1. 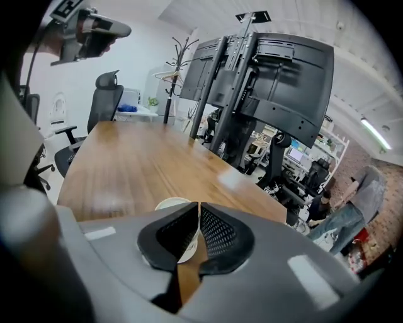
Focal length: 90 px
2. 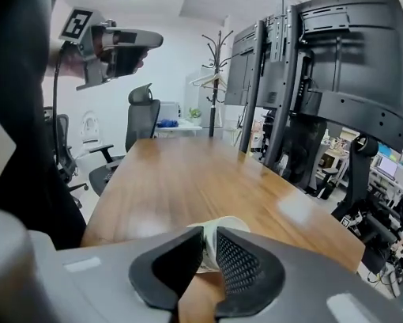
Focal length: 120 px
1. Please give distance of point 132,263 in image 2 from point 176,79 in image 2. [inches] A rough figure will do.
Approximately 91 in.
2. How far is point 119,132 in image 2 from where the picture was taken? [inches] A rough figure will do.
Approximately 74 in.
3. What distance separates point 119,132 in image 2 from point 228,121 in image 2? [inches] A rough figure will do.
Approximately 76 in.
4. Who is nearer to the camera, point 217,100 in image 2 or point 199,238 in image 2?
Point 199,238 in image 2.
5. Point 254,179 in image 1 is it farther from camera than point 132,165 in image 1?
Yep.
